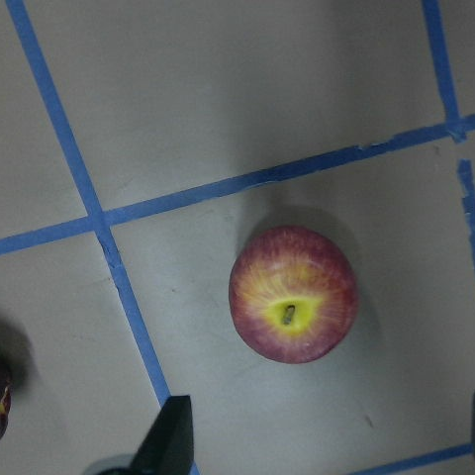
Measured at the fingertips, my distance to the red apple at (294, 301) is 0.093 m.
